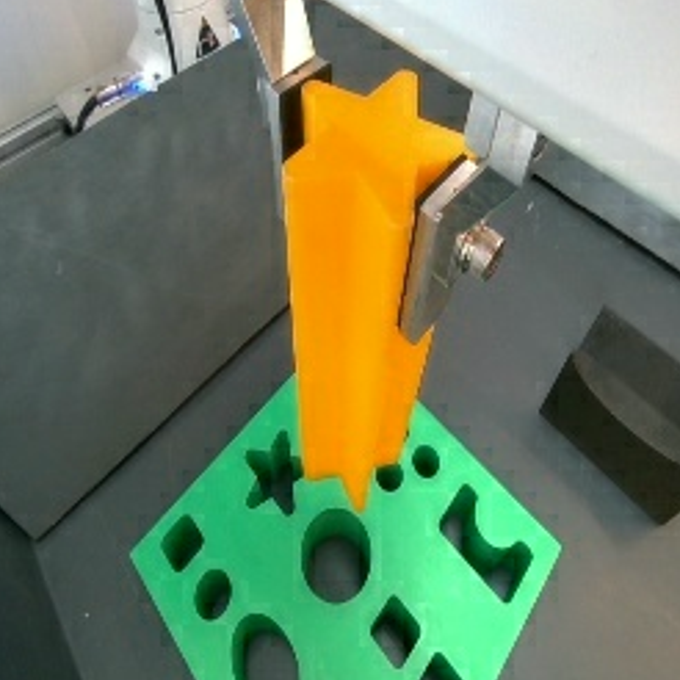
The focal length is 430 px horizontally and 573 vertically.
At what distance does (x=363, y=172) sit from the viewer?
11.7cm

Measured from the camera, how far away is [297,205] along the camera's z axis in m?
0.12

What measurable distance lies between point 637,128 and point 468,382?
39.4 cm

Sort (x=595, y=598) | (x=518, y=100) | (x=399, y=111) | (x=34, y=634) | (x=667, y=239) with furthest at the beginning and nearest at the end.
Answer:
(x=667, y=239) > (x=595, y=598) > (x=34, y=634) > (x=399, y=111) > (x=518, y=100)

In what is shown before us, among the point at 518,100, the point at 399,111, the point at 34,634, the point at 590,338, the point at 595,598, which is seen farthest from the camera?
the point at 590,338

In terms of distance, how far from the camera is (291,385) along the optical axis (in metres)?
0.39

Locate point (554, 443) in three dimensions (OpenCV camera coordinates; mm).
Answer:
(203, 74, 414)

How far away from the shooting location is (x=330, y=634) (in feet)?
0.97

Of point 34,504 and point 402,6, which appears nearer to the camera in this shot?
point 402,6

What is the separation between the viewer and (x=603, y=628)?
0.34m

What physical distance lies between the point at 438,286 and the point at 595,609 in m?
0.34

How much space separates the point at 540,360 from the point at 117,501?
16.92 inches

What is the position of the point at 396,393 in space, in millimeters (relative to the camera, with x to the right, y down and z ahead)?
(23, 17, 180)

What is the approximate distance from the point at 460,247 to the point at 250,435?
285 mm

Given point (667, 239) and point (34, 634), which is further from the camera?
point (667, 239)

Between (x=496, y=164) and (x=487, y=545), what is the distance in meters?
0.28

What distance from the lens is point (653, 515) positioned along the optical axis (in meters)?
0.38

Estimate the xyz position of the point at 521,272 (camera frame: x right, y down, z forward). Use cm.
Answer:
(21.3, -6.0, 51.4)

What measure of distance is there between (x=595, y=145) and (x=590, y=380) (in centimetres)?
34.9

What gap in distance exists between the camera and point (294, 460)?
1.220 ft

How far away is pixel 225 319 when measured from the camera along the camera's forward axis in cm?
44.8

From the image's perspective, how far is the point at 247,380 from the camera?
0.45 m

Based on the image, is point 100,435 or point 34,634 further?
point 100,435
